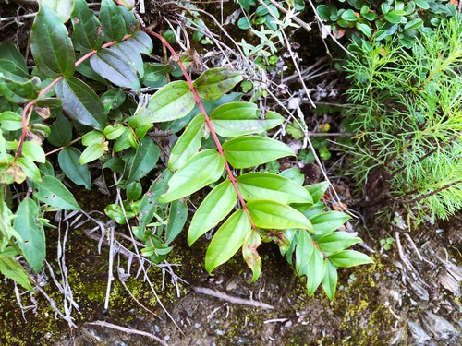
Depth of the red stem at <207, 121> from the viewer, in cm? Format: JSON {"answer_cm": 51.3}
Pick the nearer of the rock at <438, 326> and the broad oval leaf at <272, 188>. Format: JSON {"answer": "broad oval leaf"}
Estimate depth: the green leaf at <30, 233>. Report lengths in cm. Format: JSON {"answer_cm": 50.7}
